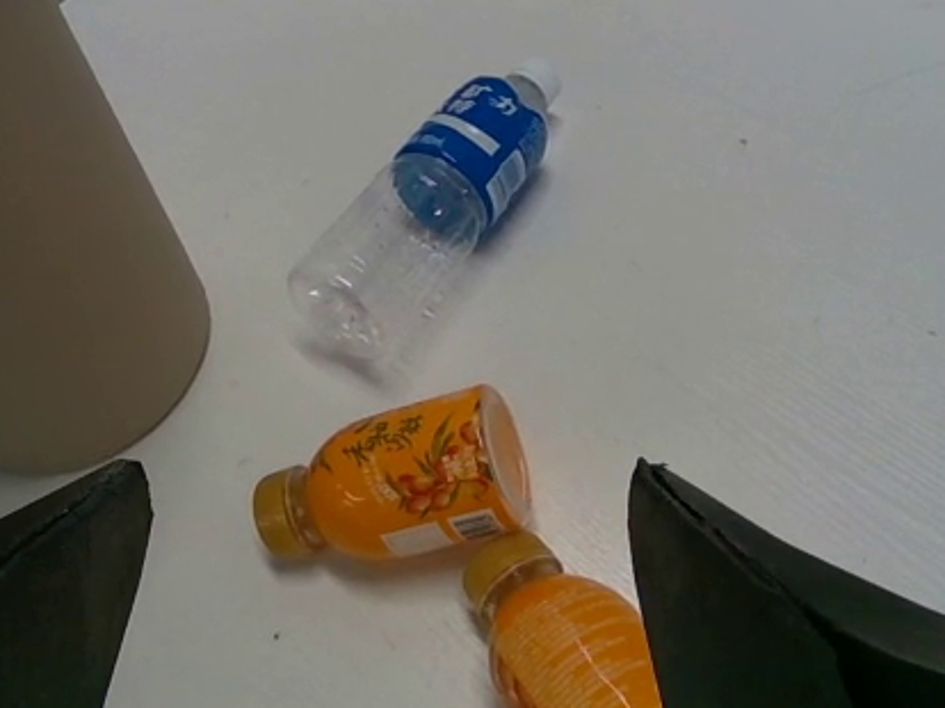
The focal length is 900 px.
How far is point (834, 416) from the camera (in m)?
0.416
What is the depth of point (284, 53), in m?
0.627
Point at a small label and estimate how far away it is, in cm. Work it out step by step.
Location: (487, 133)
Endpoints: (441, 110), (528, 176)
Span in pixels = sqrt((528 - 441)^2 + (176 - 110)^2) = 109 px
True span: about 5.9 cm
Depth = focal length * true span / span in pixels = 900 * 5.9 / 109 = 48.7 cm
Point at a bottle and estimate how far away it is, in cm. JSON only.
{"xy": [574, 679], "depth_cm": 31.4}
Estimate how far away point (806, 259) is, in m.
0.463
